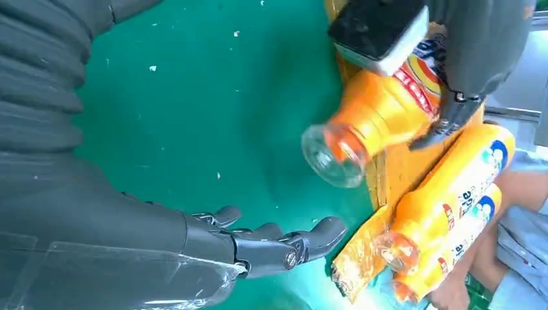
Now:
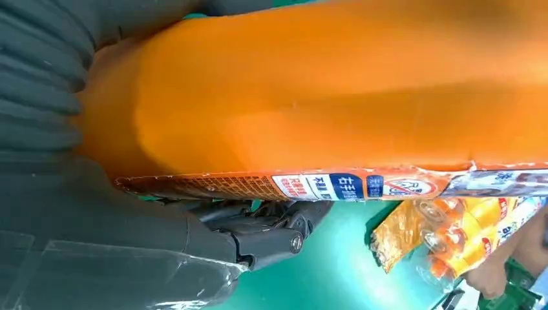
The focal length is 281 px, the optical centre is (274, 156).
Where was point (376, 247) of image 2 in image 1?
[338, 278]
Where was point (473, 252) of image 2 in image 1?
[431, 273]
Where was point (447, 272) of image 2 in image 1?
[410, 296]
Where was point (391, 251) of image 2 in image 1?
[354, 280]
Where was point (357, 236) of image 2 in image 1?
[318, 268]
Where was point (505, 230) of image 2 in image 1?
[457, 249]
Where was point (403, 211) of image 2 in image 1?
[361, 239]
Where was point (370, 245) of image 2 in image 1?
[331, 276]
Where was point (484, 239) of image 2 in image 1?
[440, 259]
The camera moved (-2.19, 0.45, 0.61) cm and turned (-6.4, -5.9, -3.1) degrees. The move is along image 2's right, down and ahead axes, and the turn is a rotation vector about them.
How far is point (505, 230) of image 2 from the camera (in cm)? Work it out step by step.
Same point in image 1: (457, 249)
Lens distortion: small
Without the rotation = (457, 249) rotated by (6.4, 5.9, 3.1) degrees = (489, 232)
Parallax in x = 489 − 505 = -16 px
Pixels from centre = 489 − 274 = 215 px
Depth = (focal length × move right − pixels from centre × move ahead) / parallax = (281 × (-2.19) − 215 × 0.61) / (-16) = (-615.39 − 131.15) / (-16) = -746.54 / (-16) = 46.7 cm
